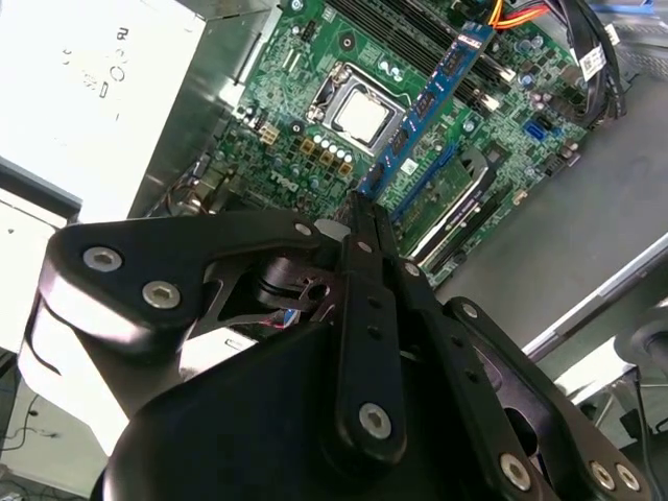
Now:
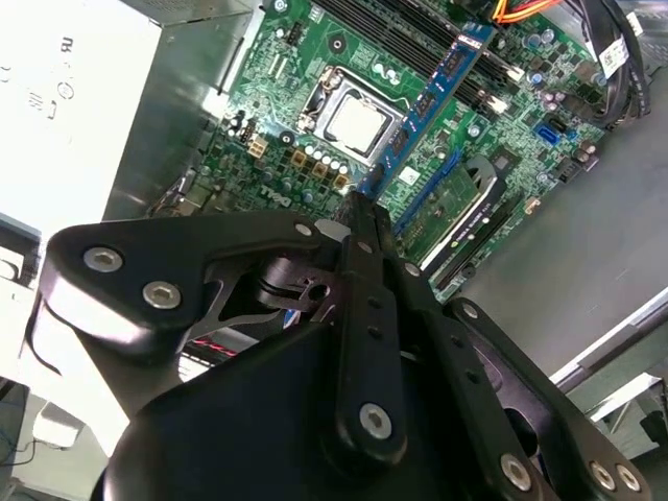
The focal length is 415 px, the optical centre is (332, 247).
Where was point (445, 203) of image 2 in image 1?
[440, 190]
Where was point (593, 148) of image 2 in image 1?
[576, 146]
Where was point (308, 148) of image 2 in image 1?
[316, 137]
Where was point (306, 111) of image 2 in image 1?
[316, 102]
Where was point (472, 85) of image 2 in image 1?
[468, 84]
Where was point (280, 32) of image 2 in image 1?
[295, 29]
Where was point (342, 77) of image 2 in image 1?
[351, 73]
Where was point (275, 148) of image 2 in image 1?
[285, 137]
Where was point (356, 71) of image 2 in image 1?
[363, 68]
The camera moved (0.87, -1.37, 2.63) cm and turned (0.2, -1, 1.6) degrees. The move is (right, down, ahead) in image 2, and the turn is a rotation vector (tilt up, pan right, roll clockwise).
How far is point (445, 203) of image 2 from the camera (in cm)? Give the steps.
Same point in image 1: (440, 190)
Lens distortion: small
With the camera's turn undone = (440, 190) rotated by (-0.2, 1, -1.6) degrees = (446, 188)
Parallax in y = 188 - 203 = -15 px
Pixels from centre = 188 - 247 = -59 px
Depth = (focal length * move down - pixels from centre * move ahead) / parallax = (415 * (-1.37) - (-59) * 2.63) / (-15) = (-568.55 - (-155.17)) / (-15) = -413.38 / (-15) = 27.6 cm
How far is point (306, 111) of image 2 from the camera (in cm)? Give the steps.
Same point in image 1: (316, 102)
Lens distortion: small
With the camera's turn undone = (316, 102) rotated by (-0.2, 1, -1.6) degrees = (319, 104)
Parallax in x = 319 - 306 = 13 px
Pixels from centre = 319 - 332 = -13 px
Depth = (focal length * move right - pixels from centre * move ahead) / parallax = (415 * 0.87 - (-13) * 2.63) / 13 = (361.05 - (-34.19)) / 13 = 395.24 / 13 = 30.4 cm
